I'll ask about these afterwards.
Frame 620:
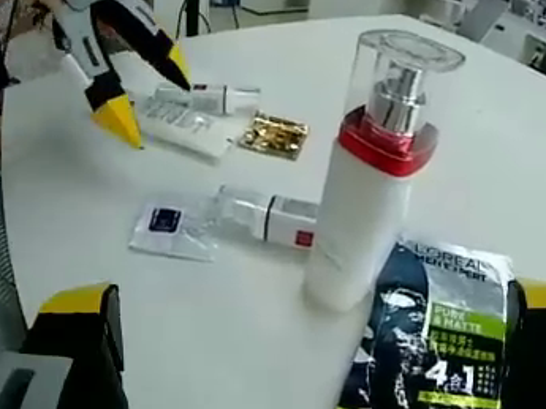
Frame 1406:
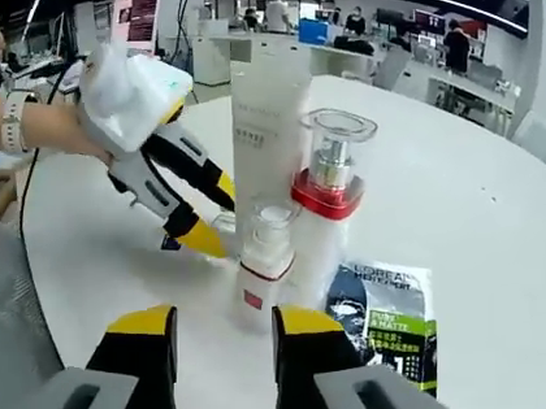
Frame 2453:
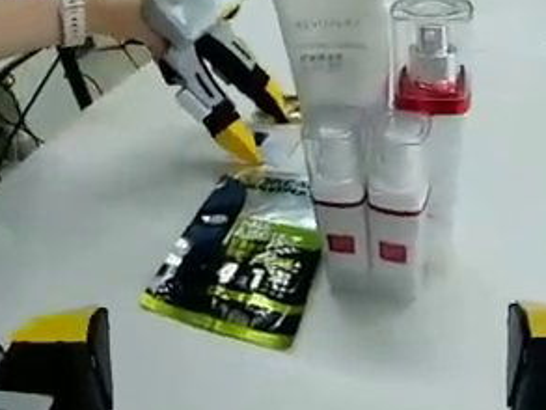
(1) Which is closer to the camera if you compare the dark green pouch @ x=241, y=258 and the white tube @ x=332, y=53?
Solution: The white tube
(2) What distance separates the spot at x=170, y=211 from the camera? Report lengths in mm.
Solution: About 342mm
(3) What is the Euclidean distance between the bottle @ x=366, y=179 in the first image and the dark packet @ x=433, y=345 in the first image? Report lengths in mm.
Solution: About 130mm
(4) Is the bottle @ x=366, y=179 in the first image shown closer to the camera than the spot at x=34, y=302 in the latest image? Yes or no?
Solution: Yes
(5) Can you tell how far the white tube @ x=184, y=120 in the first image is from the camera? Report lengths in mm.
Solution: About 319mm
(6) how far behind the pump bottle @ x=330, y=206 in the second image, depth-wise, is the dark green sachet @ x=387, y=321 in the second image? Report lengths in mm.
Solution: About 72mm
